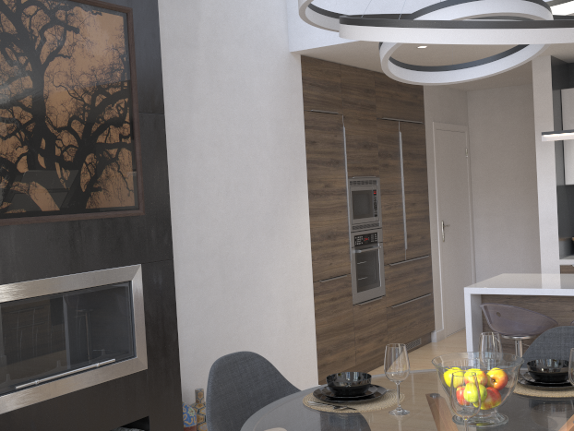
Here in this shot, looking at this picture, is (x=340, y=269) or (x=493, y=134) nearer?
(x=340, y=269)

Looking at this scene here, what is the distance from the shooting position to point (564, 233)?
6.77 m

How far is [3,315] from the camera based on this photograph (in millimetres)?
3284

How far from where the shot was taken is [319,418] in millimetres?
2631

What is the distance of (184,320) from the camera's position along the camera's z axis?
15.5 feet

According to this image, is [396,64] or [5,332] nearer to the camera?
[396,64]

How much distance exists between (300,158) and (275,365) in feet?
4.82

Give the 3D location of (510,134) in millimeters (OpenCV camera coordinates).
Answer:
(2349, -852, 8582)

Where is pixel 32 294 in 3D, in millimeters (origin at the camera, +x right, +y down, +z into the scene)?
(-1053, 329, 3393)

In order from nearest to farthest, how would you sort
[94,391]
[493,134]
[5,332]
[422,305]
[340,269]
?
[5,332], [94,391], [340,269], [422,305], [493,134]

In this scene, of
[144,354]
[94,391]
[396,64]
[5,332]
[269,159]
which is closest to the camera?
[396,64]

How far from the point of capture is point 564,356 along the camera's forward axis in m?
3.34

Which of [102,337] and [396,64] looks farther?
[102,337]

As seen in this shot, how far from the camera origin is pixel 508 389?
2.42 metres

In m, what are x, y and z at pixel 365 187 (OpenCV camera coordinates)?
(0.65, -0.23, 6.71)

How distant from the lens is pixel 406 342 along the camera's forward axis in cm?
738

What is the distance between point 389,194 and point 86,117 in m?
3.88

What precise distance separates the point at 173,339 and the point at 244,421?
44.7 inches

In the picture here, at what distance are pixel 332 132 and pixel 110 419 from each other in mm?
3187

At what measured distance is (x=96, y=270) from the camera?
3702mm

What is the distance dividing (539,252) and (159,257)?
5.49 meters

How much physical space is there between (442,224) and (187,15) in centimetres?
409

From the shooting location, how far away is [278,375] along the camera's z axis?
3.29m
